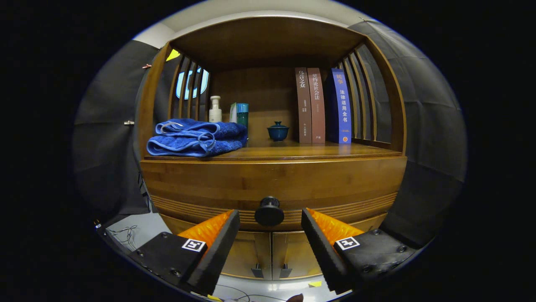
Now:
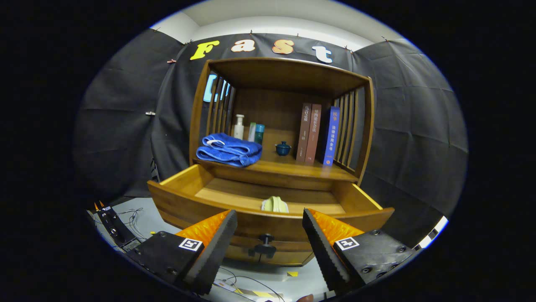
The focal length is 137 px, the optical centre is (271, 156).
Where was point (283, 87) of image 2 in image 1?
[266, 59]
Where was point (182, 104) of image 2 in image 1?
[161, 107]
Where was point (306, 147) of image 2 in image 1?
[311, 121]
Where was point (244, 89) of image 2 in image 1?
[220, 73]
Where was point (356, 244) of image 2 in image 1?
on the gripper
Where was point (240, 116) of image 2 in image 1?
[215, 98]
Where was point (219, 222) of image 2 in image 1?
on the gripper
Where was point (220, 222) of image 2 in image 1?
on the gripper
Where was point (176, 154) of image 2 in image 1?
hidden
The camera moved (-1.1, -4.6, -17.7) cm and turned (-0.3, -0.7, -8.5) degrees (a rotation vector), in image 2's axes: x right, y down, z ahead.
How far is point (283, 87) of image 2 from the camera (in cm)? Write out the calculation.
In image 1: (266, 59)
Lens distortion: too large to triangulate
Depth by eye ≈ 55.7 cm
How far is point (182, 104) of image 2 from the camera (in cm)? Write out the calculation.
In image 1: (161, 107)
Lens distortion: too large to triangulate
Depth by eye ≈ 91.5 cm
